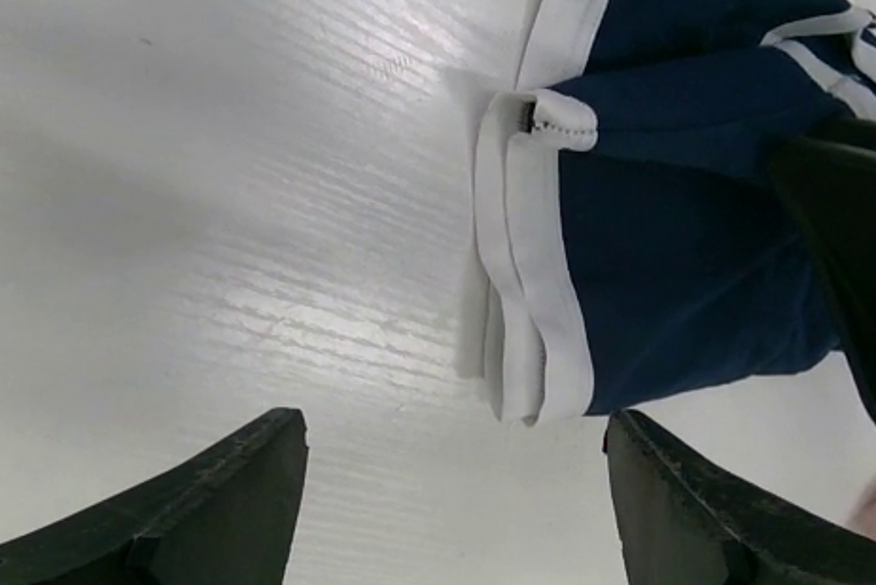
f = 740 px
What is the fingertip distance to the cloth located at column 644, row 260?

roughly 10.9 centimetres

